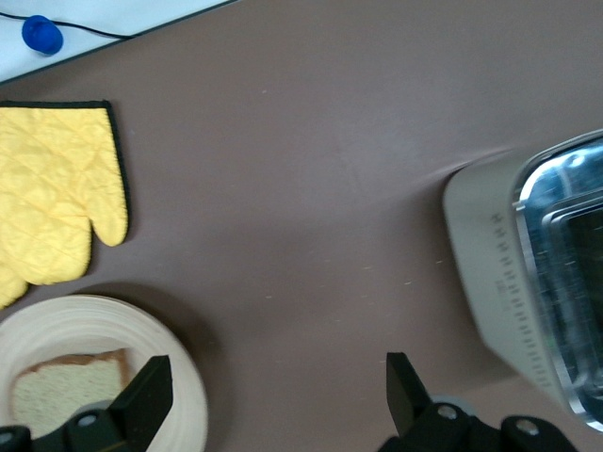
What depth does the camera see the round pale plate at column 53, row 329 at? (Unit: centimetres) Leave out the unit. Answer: 45
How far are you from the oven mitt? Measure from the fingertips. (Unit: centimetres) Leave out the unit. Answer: 43
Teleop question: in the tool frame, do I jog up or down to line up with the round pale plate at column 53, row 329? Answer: down
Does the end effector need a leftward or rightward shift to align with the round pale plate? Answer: left
